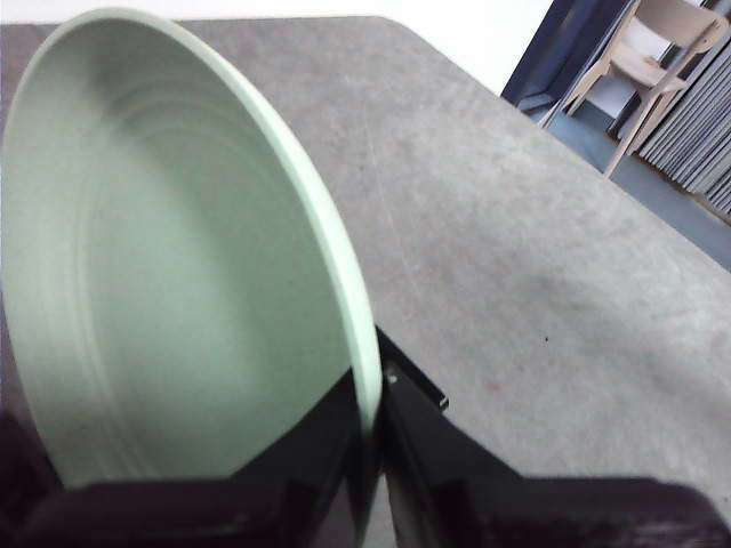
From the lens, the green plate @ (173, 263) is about 7.1 in away.
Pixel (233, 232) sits 6.3 in from the camera.
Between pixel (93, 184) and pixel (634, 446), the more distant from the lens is pixel (634, 446).
